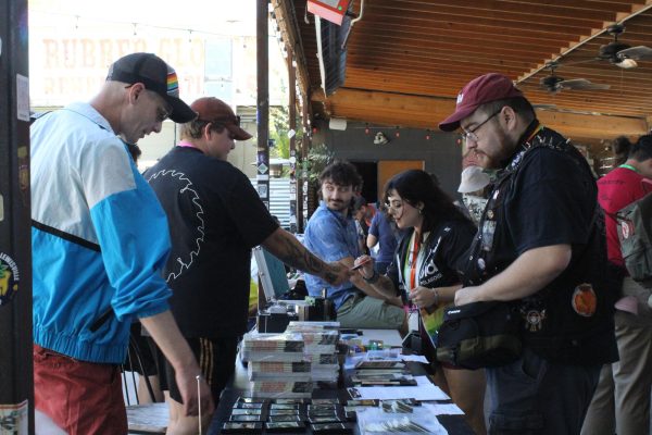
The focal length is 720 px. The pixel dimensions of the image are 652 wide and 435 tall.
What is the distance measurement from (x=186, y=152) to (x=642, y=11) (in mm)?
5825

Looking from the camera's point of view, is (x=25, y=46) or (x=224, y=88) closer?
(x=25, y=46)

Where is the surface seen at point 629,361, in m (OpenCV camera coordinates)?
(1.72, 0.81, 4.07)

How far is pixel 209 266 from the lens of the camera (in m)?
2.59

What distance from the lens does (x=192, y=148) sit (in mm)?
2807

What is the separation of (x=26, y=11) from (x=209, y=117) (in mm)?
1797

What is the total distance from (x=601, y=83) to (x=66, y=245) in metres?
11.0

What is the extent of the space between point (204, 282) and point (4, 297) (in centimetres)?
158

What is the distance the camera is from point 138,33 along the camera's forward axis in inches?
585

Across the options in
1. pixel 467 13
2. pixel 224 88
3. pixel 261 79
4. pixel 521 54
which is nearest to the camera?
pixel 261 79

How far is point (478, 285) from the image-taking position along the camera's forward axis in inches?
81.0

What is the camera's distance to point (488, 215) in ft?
6.70

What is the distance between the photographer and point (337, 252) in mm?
4320

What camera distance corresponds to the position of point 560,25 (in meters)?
7.95

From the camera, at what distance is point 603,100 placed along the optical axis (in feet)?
42.0

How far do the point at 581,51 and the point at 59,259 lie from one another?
8907 mm

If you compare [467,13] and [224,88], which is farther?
[224,88]

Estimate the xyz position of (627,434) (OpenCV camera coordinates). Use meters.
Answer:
(1.71, 1.23, 4.09)

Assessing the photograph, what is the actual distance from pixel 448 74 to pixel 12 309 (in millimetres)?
11217

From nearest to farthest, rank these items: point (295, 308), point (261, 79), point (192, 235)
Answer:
1. point (192, 235)
2. point (295, 308)
3. point (261, 79)

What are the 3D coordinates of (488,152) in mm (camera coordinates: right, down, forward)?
(474, -189, 2102)

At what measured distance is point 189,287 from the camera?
8.43 feet

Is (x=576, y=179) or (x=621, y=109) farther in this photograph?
(x=621, y=109)
